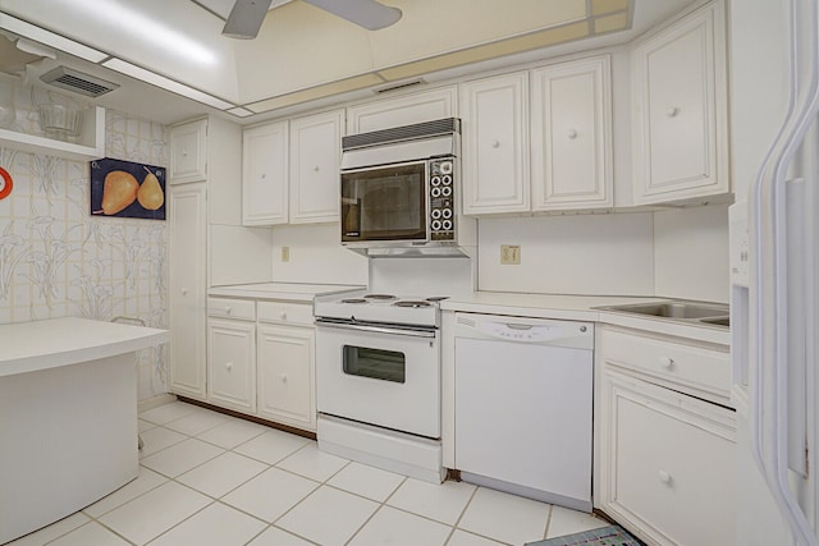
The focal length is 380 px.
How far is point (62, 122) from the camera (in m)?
2.244
